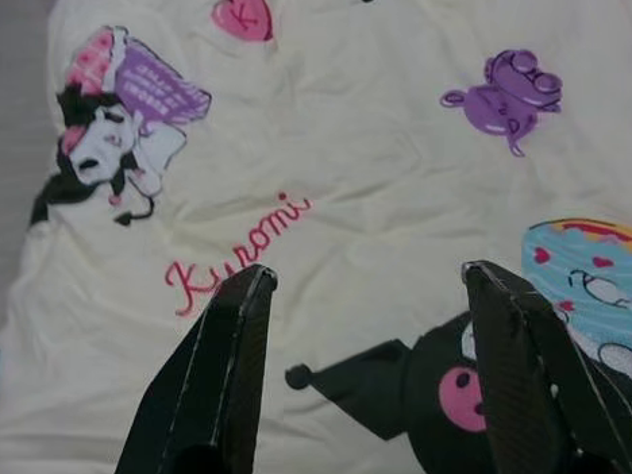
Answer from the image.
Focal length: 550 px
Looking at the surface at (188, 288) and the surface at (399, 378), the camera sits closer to the surface at (399, 378).
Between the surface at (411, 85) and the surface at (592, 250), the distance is 22 cm.
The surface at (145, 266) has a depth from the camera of 46 cm.
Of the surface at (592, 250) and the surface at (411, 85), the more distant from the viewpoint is the surface at (411, 85).
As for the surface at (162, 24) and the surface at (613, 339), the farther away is the surface at (162, 24).
